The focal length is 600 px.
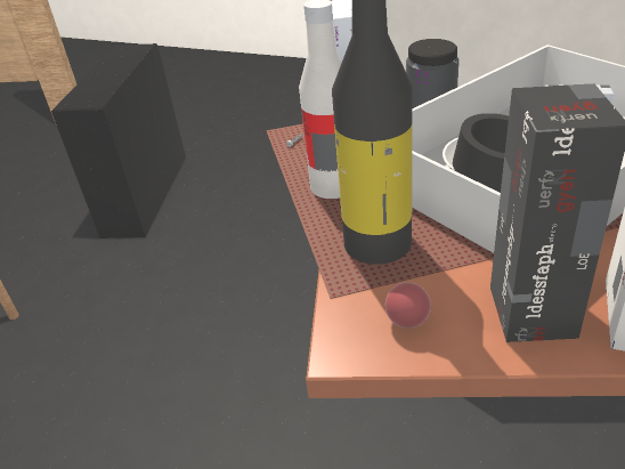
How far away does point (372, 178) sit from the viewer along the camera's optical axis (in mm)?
574

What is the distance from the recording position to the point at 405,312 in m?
0.54

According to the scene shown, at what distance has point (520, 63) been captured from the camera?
0.86m

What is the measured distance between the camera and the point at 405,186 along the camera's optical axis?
0.59 meters

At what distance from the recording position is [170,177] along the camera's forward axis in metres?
2.42

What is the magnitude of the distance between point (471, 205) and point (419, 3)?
661mm

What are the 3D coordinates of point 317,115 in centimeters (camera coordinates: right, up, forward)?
(0.7, 13.5, 67.8)

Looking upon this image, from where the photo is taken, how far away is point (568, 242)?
1.528 feet

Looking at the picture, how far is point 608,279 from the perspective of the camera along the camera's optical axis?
1.878ft

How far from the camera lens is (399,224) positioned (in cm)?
61.5

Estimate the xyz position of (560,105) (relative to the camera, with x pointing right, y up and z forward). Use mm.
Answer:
(186, 97, 433)

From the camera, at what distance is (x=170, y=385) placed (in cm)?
163.7

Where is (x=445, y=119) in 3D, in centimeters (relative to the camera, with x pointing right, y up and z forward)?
(18.2, 15.8, 80.3)
